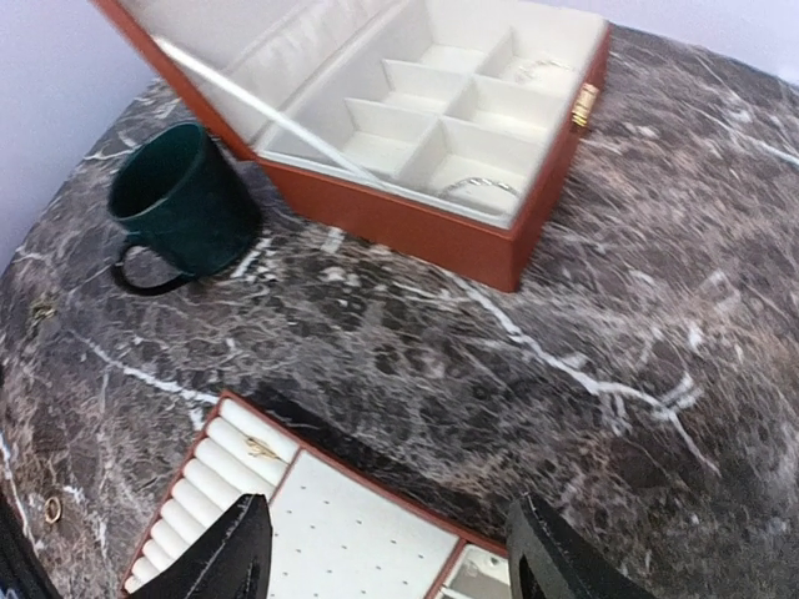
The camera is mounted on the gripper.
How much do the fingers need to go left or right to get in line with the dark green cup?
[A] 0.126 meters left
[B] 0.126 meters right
[A]
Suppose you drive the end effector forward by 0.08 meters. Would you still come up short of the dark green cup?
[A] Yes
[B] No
[A]
